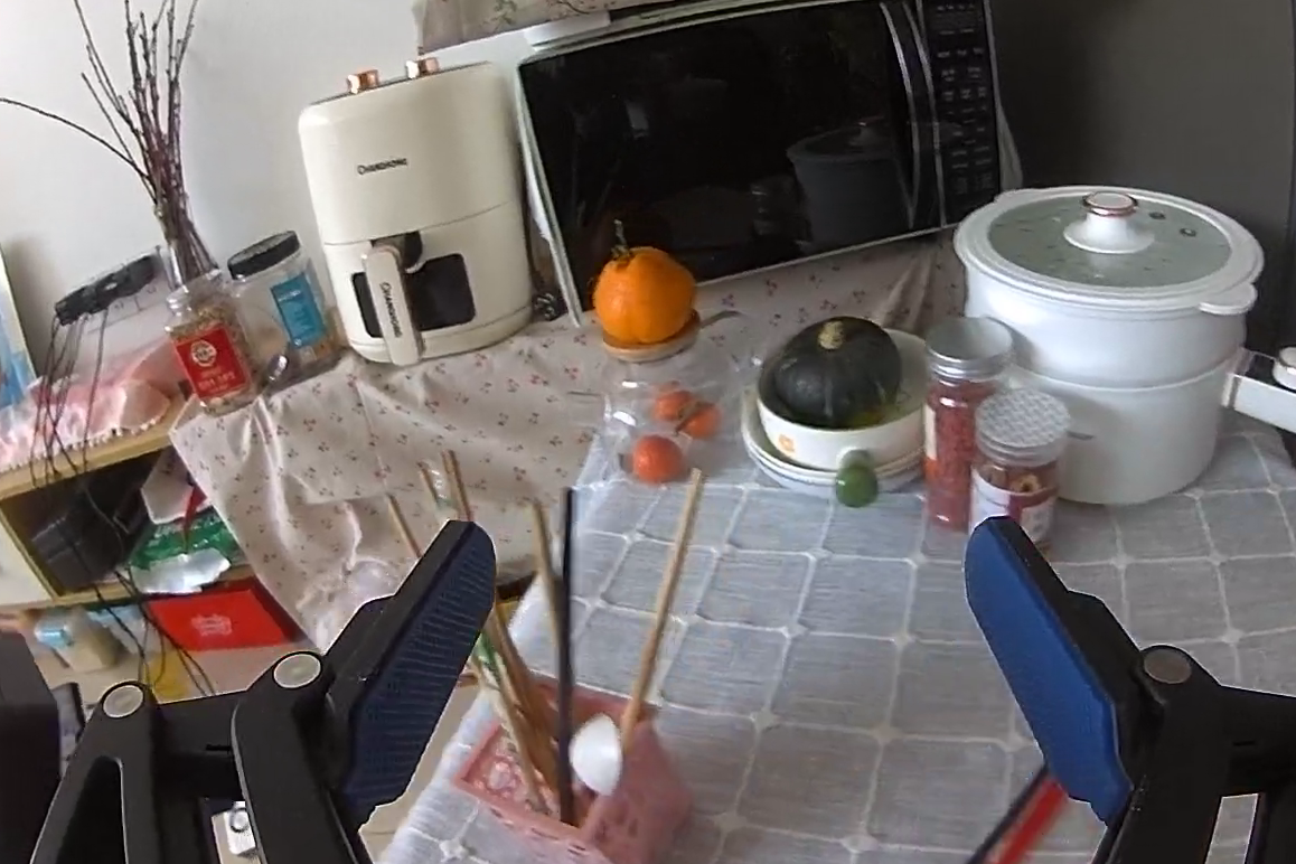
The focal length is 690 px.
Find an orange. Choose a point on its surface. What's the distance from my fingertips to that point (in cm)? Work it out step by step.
Where the fingertips would meet: at (739, 533), depth ≈ 12.9 cm
Orange: at (644, 298), depth ≈ 50.0 cm
Ahead = object depth − fingertip depth = 50.0 − 12.9 = 37.1 cm
Right of the fingertips ≈ -6.7 cm
Down from the fingertips ≈ -6.9 cm
Distance = √(ahead² + right² + down²) = √(37.1² + (-6.7)² + (-6.9)²) = 38.3 cm
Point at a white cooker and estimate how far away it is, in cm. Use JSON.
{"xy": [1110, 338], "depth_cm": 37.0}
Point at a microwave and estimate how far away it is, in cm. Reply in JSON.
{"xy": [761, 159], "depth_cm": 60.3}
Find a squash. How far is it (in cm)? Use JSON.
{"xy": [834, 390], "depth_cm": 49.8}
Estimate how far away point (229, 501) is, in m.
0.639
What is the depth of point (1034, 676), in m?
0.083
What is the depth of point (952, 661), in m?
0.366
